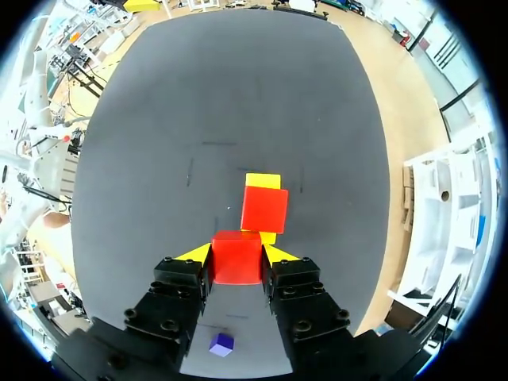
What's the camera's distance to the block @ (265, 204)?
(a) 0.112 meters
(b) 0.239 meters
(a) 0.112 meters
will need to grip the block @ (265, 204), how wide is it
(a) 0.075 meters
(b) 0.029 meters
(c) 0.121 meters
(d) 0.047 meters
(b) 0.029 meters
